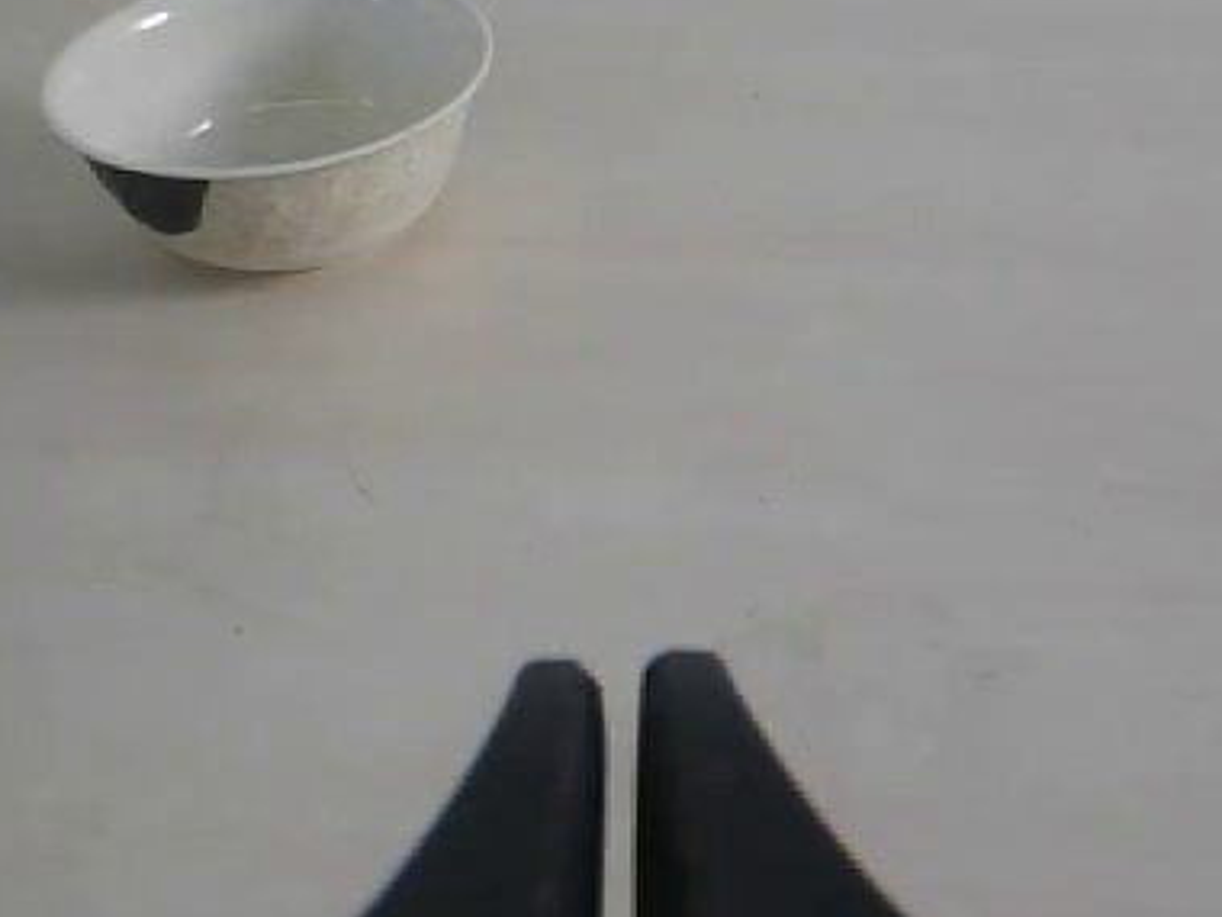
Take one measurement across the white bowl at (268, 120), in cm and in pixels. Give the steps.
True span ~ 11.3 cm
Edge pixels: (46, 119), (464, 119)
Apparent span = 464 - 46 = 418 px
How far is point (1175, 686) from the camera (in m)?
0.329
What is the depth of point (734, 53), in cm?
56.5
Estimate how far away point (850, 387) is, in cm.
41.2
